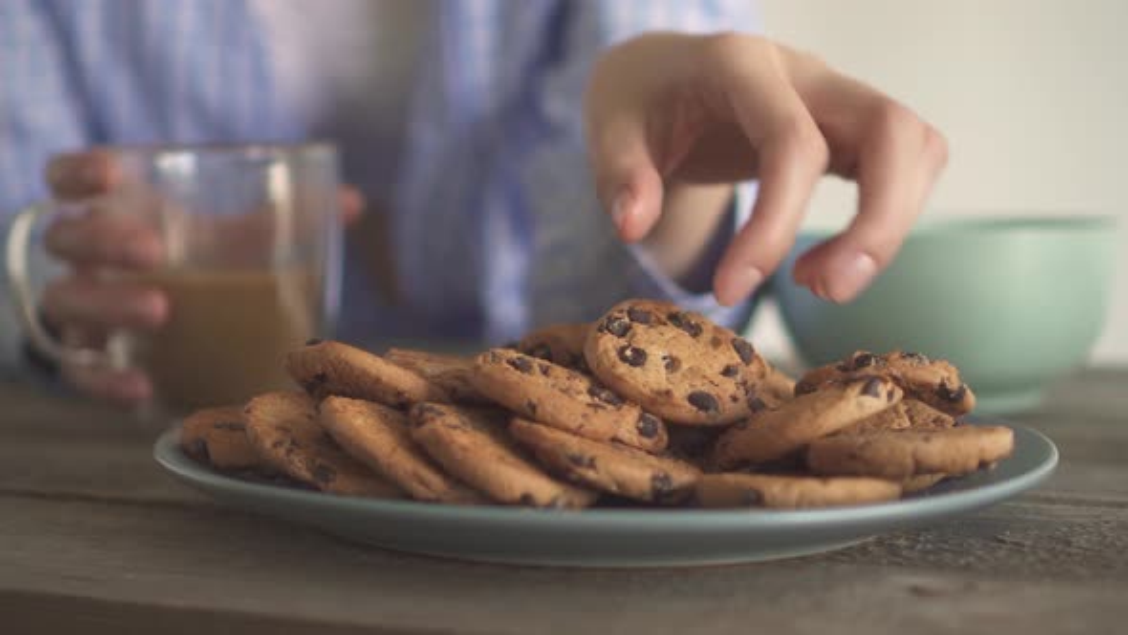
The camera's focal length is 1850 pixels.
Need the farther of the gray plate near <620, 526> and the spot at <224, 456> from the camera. Of the gray plate near <620, 526> and the spot at <224, 456>, the one with the larger depth is the spot at <224, 456>.
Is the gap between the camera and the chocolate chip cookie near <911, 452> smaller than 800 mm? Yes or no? yes
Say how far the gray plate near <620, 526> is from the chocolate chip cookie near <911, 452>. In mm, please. A straight line from the gray plate near <620, 526> to the chocolate chip cookie near <911, 452> would be 92 mm long.
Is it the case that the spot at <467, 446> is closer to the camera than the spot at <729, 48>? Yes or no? yes
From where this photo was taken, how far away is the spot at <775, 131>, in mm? The spot at <775, 131> lies at roughly 689 mm from the camera.
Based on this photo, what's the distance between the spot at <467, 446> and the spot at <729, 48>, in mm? distance from the spot at <467, 446> to the spot at <729, 48> is roughly 258 mm
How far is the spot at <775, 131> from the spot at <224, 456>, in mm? Measured point to point, the spot at <775, 131> and the spot at <224, 456> are 238 mm apart.
